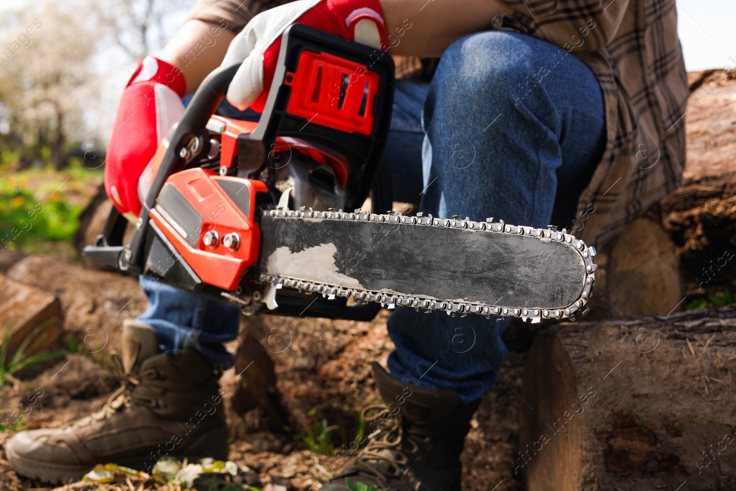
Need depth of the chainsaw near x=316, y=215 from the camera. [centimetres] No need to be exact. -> About 67 centimetres
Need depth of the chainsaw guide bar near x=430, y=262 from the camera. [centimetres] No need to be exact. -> About 60 centimetres
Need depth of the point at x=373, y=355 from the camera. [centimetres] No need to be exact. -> About 108 centimetres
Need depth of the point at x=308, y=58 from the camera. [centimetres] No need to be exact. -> About 68 centimetres
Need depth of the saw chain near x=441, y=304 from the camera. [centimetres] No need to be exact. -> About 60 centimetres
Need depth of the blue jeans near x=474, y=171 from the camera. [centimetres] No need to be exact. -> About 74 centimetres
